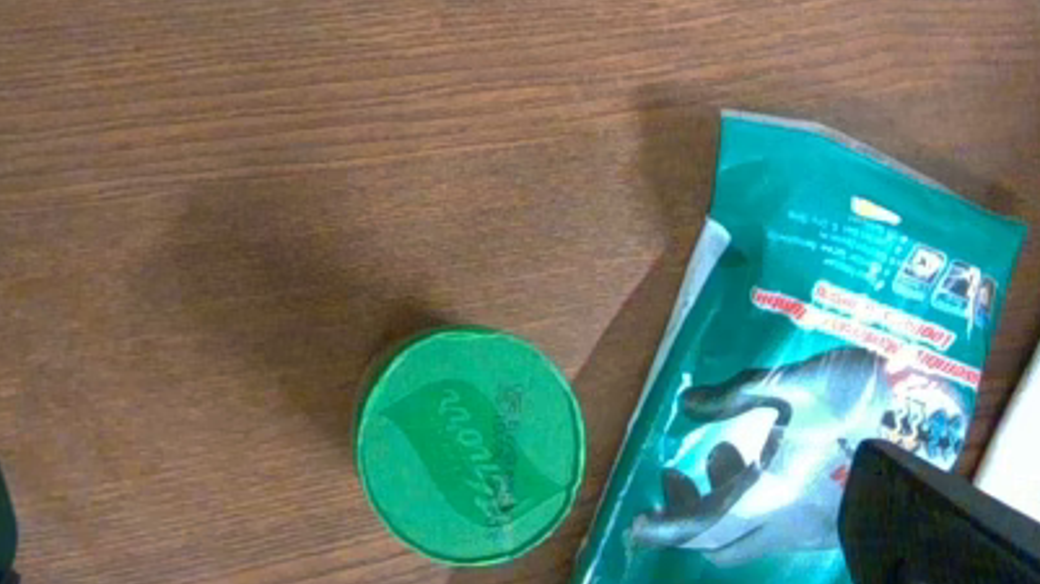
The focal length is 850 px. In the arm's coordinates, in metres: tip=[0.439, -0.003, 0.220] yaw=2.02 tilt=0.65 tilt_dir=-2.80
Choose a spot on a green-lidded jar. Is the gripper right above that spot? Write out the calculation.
Green-lidded jar: pixel (468, 411)
Where the gripper would land: (384, 412)
Offset right in the picture: about 0.024 m
Offset up in the picture: about 0.001 m
Picture right, in the arm's axes = (cos(yaw), sin(yaw)) = (cos(2.02), sin(2.02)) = (-0.434, 0.901)
Picture up, in the arm's axes = (-sin(yaw), cos(yaw)) = (-0.901, -0.434)
Move = offset right * picture right + offset up * picture up = 0.024 * (-0.434, 0.901) + 0.001 * (-0.901, -0.434) = (-0.011, 0.021) m
Goal = tip + move = (0.439, -0.003) + (-0.011, 0.021) = (0.428, 0.018) m
Length of the move = sqrt((-0.011)^2 + 0.021^2) = 0.024 m
Lined up (within 0.02 m)? 0.024 >= 0.02, so no
